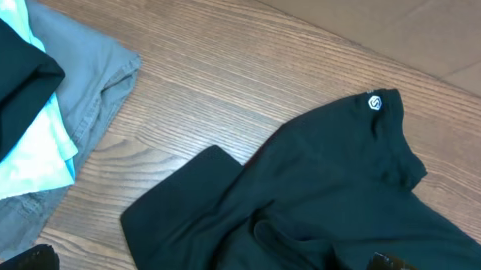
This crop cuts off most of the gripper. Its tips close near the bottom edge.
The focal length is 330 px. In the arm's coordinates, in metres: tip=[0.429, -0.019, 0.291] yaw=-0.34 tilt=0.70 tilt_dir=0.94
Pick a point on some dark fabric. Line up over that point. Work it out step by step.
Dark fabric: pixel (256, 237)
Spot straight below the gripper: (152, 229)
Gap right in the image ~ 0.121 m
Gap up in the image ~ -0.009 m
Image right, in the arm's axes = (cos(yaw), sin(yaw)) = (cos(-0.34), sin(-0.34)) = (0.943, -0.333)
Image up, in the arm's axes = (-sin(yaw), cos(yaw)) = (0.333, 0.943)
Move = gap right * image right + gap up * image up = 0.121 * (0.943, -0.333) + (-0.009) * (0.333, 0.943) = (0.111, -0.049) m
Goal = tip + move = (0.429, -0.019) + (0.111, -0.049) = (0.540, -0.068) m
Distance to move = sqrt(0.111**2 + (-0.049)**2) = 0.121 m
Lined up before the move (within 0.02 m)? 0.121 >= 0.02, so no
